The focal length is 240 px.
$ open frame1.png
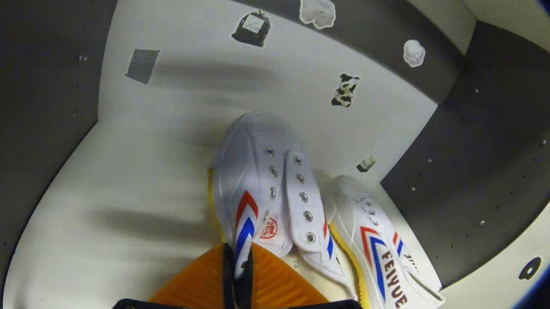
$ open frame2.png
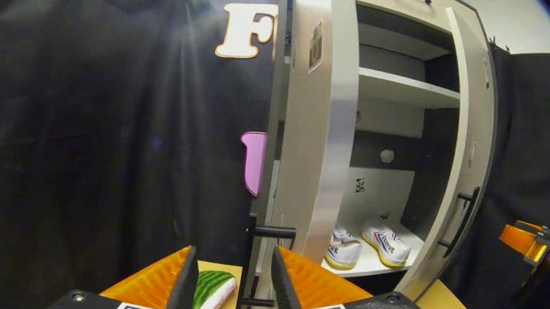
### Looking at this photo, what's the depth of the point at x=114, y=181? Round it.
48 cm

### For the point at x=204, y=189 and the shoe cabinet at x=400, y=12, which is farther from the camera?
the point at x=204, y=189

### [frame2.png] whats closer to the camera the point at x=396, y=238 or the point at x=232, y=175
the point at x=396, y=238

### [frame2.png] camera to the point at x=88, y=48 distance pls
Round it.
32 cm

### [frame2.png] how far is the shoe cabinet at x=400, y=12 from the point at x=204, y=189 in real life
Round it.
85 cm

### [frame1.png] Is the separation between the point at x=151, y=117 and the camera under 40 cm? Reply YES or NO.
YES

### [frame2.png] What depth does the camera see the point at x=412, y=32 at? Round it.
39 cm

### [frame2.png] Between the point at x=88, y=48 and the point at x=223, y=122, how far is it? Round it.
53 cm

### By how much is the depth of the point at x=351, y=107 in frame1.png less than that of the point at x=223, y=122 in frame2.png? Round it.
50 cm

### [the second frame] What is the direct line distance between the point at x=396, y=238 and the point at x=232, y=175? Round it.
58 cm

